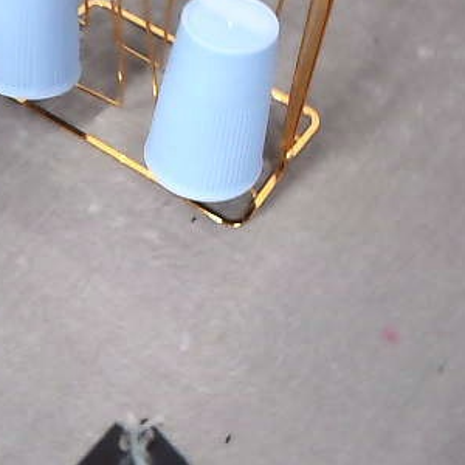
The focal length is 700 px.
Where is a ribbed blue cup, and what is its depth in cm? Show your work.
Location: (205, 148)
Opposite edges: (162, 82), (269, 109)
Span in the image = sqrt((269 - 162)^2 + (109 - 82)^2) = 110 px
Actual span ≈ 6.6 cm
Distance = focal length * actual span / span in the image = 700 * 6.6 / 110 = 42.0 cm
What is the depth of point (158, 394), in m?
0.452
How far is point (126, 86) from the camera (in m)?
0.562
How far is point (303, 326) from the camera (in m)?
0.471
